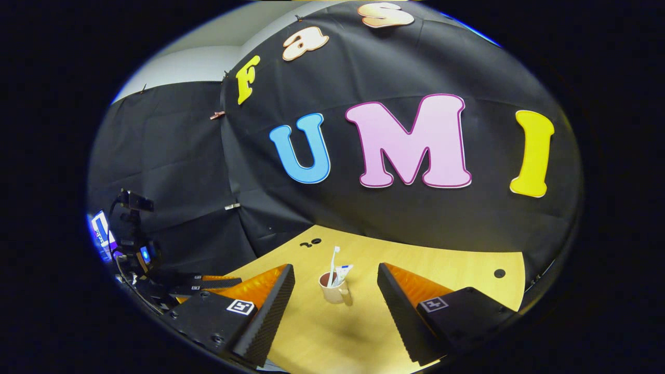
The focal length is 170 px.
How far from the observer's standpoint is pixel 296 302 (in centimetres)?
43.3

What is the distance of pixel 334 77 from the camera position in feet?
1.406

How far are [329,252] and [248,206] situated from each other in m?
0.662

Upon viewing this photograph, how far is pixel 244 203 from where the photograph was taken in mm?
1010

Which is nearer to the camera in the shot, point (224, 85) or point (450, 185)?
point (450, 185)

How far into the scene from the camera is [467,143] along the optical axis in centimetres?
31.9

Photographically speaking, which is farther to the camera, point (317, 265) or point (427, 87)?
point (317, 265)

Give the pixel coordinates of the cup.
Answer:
[331, 292]

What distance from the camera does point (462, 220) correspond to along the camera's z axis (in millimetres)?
419

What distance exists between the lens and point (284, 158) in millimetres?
752

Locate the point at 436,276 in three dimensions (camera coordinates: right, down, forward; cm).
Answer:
(35.1, 32.8, 41.5)

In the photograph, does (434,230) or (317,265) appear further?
(317,265)

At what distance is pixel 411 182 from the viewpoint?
0.474m

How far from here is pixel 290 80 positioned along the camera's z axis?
1.681 feet

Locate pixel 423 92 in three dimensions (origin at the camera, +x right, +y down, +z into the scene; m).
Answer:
(0.243, -0.303, 0.322)

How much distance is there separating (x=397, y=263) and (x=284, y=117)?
0.807 meters

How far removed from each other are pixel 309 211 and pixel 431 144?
710 mm

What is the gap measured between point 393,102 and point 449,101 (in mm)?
165
